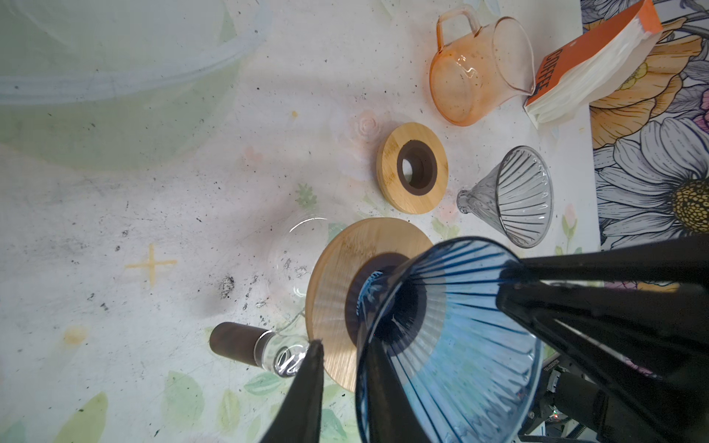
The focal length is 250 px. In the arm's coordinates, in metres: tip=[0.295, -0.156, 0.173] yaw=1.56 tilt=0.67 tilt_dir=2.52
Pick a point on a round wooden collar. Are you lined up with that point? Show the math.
Round wooden collar: at (333, 292)
Where the gripper would land if lowered vertically: (310, 320)
Gap right in the image ≈ 0.013 m
Gap up in the image ≈ 0.013 m
Image right, in the arm's axes = (cos(yaw), sin(yaw)) = (cos(1.56), sin(1.56)) = (0.011, 1.000)
Image up, in the arm's axes = (-sin(yaw), cos(yaw)) = (-1.000, 0.011)
Move = gap right * image right + gap up * image up = 0.013 * (0.011, 1.000) + 0.013 * (-1.000, 0.011) = (-0.013, 0.013) m
New position = tip + move = (0.295, -0.156) + (-0.013, 0.013) = (0.282, -0.143) m
Distance to move = sqrt((-0.013)^2 + 0.013^2) = 0.018 m
Lined up (within 0.02 m)? 0.018 < 0.02, so yes
